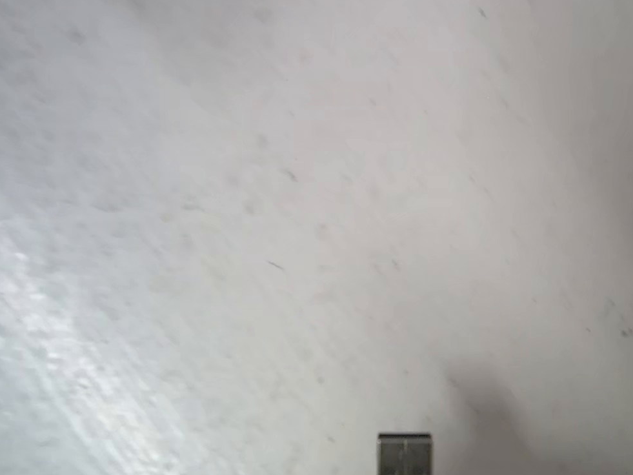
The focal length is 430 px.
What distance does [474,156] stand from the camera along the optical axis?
125mm

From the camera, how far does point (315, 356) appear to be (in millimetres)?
123

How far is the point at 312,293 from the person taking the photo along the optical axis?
0.125 meters

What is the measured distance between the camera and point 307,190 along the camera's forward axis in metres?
0.128

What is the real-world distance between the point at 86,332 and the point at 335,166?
0.260 ft

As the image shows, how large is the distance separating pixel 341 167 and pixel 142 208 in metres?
0.055

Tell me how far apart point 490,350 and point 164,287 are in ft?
0.305

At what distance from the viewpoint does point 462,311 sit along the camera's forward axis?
0.120 m

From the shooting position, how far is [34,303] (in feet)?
0.432

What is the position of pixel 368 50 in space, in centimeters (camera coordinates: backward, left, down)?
(-13.0, -1.6, -4.9)

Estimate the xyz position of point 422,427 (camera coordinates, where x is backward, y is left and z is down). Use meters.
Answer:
(-0.118, -0.031, 0.051)

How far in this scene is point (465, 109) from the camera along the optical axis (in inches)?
4.97

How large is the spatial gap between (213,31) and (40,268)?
0.076m

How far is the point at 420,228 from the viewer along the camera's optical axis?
12.4 cm

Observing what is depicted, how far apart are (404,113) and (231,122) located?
48 millimetres

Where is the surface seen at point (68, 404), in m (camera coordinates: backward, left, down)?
(-0.128, 0.065, 0.043)

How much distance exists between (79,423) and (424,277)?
10.1 cm

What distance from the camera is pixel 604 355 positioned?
115 mm

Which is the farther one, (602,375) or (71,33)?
(71,33)
